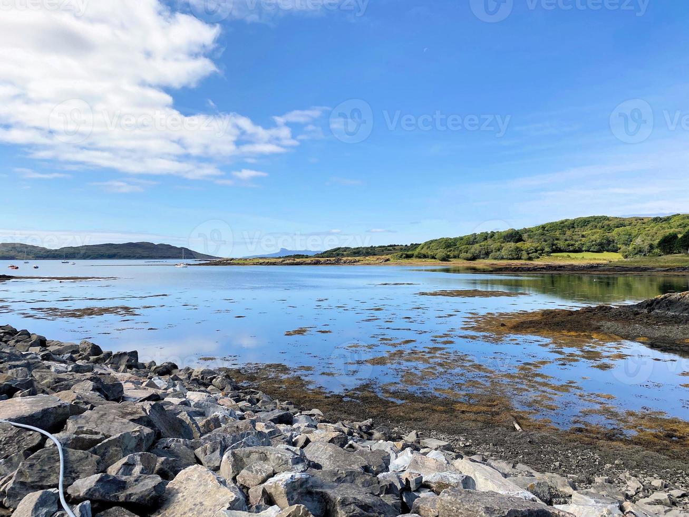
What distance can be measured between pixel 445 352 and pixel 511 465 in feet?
30.7

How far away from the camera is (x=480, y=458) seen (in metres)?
7.16

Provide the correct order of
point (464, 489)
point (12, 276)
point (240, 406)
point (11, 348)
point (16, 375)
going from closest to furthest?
point (464, 489), point (16, 375), point (240, 406), point (11, 348), point (12, 276)

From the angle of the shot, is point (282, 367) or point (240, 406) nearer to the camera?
point (240, 406)

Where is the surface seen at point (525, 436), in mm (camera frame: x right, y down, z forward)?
(3954, 3868, 8469)

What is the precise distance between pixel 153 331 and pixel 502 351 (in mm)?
17985

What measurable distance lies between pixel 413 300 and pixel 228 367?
23.0m

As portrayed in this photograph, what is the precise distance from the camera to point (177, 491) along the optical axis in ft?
12.6

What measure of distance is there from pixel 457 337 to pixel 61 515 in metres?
17.9

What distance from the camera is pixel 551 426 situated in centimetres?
905

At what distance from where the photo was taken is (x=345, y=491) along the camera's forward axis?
159 inches

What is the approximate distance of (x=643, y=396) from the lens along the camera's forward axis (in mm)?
11047

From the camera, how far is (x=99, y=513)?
11.1 feet

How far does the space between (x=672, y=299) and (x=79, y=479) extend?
98.0 feet

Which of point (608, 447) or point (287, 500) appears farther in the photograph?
point (608, 447)

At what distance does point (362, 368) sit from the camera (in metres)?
14.1

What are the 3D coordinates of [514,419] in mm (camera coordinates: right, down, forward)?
(4125, 3913, 9438)

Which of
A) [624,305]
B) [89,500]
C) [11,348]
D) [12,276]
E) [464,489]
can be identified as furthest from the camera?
[12,276]

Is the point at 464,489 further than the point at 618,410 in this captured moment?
No

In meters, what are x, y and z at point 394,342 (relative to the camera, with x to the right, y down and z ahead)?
(2.36, 3.97, 18.47)

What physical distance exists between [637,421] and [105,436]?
11.1 m

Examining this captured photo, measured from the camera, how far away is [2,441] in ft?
14.0

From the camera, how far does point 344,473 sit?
4.62 metres
